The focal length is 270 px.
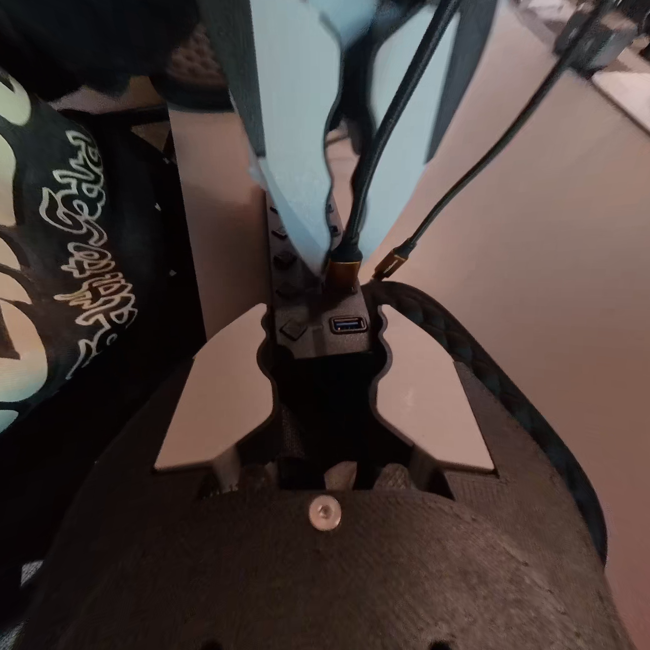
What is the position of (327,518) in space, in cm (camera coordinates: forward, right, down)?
(5.3, 0.1, 3.7)

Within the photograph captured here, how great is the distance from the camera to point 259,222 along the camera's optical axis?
0.659 ft

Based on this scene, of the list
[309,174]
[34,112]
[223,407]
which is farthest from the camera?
[34,112]

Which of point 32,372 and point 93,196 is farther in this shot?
point 93,196

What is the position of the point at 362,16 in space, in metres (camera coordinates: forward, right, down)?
(0.095, 0.013, -0.108)

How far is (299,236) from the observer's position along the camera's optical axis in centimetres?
11.8

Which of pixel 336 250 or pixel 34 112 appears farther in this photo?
pixel 34 112

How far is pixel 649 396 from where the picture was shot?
186 millimetres

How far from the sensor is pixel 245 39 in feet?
0.26

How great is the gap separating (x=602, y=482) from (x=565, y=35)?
1.989 ft

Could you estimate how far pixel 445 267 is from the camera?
209mm

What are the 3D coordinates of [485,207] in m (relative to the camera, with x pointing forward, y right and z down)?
(0.246, 0.144, -0.106)

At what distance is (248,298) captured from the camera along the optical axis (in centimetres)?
17.4

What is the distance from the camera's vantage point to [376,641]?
0.121ft

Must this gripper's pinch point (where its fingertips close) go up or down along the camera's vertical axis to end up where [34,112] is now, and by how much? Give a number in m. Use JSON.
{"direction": "up", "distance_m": 0.126}

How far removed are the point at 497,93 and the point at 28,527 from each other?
0.59 m

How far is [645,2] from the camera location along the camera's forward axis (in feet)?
3.71

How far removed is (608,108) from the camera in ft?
1.21

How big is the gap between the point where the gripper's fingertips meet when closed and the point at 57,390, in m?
0.15

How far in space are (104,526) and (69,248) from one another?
0.20 metres

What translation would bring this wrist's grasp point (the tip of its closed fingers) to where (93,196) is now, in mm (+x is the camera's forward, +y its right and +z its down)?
(57, -171, -87)

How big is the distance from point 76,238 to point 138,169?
0.08 metres

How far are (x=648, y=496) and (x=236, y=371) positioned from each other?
9.47 inches

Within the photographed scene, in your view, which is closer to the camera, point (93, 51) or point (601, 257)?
point (93, 51)

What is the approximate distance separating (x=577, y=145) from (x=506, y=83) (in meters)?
0.13

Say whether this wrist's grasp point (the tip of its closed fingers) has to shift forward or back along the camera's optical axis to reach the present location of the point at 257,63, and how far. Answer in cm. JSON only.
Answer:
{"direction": "back", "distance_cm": 6.1}

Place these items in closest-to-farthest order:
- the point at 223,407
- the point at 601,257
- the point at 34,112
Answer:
the point at 223,407, the point at 34,112, the point at 601,257
